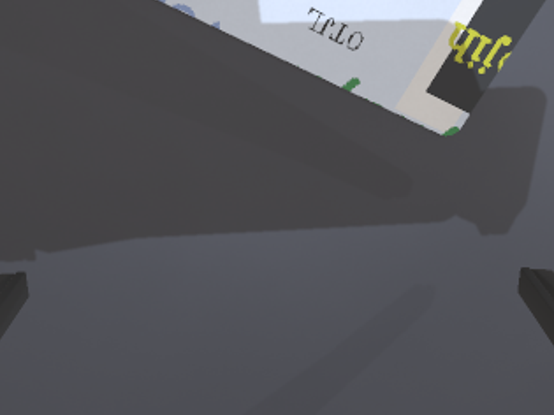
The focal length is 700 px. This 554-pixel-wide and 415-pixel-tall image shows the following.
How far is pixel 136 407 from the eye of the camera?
0.622 feet

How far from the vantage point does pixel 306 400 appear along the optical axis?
0.638ft

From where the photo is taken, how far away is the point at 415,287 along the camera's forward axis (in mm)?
178

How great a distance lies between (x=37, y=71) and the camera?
0.464 ft

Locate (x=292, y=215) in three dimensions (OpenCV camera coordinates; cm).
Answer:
(0.4, 0.2, 16.4)

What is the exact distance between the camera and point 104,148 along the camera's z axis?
0.151m

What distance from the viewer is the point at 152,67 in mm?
143

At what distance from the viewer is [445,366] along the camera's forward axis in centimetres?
19.3

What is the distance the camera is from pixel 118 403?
7.41 inches

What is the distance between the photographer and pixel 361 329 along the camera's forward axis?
18.4cm
